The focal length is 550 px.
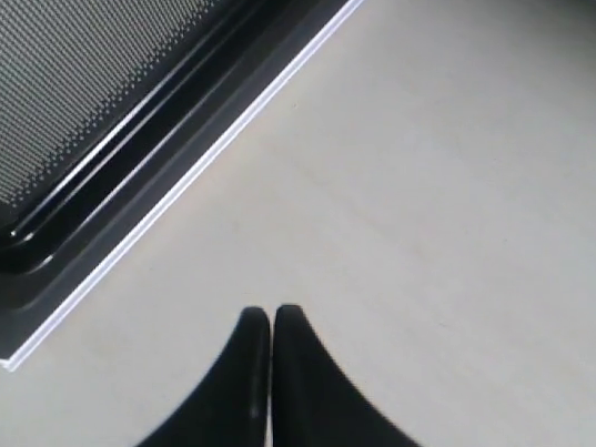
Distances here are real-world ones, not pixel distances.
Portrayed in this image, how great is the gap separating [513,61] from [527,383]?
0.575 feet

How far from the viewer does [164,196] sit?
314mm

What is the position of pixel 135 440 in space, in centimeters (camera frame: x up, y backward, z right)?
(-11.2, -28.7, -8.4)

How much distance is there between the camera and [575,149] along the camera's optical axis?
0.969 ft

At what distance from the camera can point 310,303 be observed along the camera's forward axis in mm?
294

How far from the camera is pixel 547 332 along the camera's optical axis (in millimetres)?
270

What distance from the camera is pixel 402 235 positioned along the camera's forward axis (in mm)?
297

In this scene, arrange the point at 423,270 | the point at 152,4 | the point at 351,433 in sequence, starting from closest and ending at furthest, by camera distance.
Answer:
1. the point at 351,433
2. the point at 152,4
3. the point at 423,270

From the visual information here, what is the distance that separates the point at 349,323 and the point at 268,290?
0.05 metres

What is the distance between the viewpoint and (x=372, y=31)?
0.34 m

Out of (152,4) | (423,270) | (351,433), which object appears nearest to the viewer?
(351,433)

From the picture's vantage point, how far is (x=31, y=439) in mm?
297

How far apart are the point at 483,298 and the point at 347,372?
3.02 inches

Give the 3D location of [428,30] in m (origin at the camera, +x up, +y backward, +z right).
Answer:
(0.117, -0.332, 0.079)

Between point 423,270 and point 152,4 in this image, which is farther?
point 423,270

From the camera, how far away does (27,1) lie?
18.5 centimetres

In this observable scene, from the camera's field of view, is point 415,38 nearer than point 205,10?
No

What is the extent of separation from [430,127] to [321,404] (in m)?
0.26

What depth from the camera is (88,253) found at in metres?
0.29

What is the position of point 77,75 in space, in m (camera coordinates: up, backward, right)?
(0.062, -0.223, -0.092)

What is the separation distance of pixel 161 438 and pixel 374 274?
0.23m

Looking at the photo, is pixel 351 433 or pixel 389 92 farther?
pixel 389 92

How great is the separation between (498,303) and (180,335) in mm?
166
